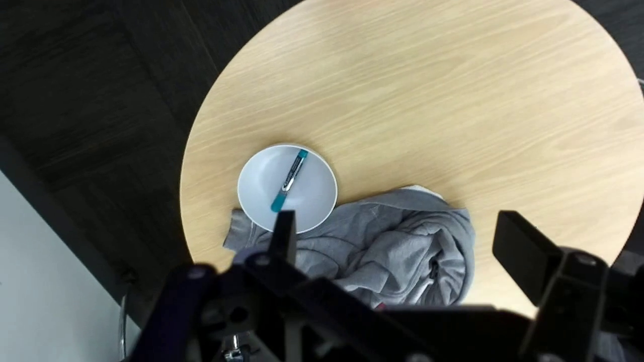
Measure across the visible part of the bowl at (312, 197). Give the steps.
Real size ≈ 17.5 cm
Edge pixels: (237, 184), (337, 191)
Size in the image = sqrt((337 - 237)^2 + (191 - 184)^2) = 100 px
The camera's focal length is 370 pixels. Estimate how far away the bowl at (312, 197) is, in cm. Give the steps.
Distance from the camera = focal length * real size / size in the image = 370 * 17.5 / 100 = 64.8 cm
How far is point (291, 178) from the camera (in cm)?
67.8
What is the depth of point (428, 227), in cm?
67.0
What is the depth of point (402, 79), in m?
0.62
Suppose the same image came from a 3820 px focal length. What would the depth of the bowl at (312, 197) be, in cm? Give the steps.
Distance from the camera = focal length * real size / size in the image = 3820 * 17.5 / 100 = 668.5 cm
